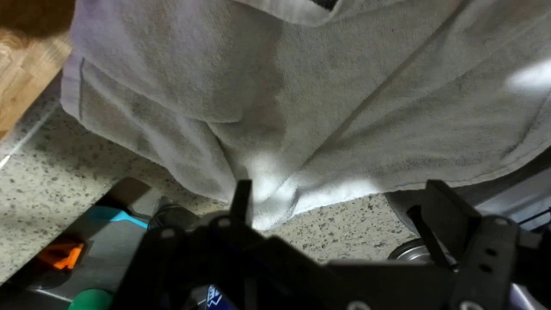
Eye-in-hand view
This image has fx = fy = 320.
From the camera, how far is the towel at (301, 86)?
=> Approximately 25.7 centimeters.
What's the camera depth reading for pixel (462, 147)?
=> 31.2 centimeters from the camera.
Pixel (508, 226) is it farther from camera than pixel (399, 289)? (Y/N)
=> Y
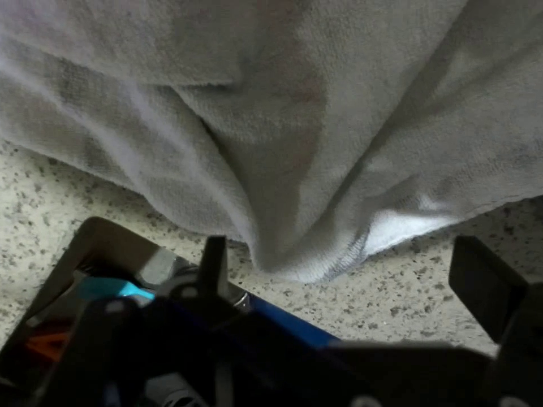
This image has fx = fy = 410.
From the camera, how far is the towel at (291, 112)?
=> Approximately 19.9 centimeters.
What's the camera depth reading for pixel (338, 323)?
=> 31.3 centimeters from the camera.
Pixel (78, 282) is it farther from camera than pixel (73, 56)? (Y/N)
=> Y
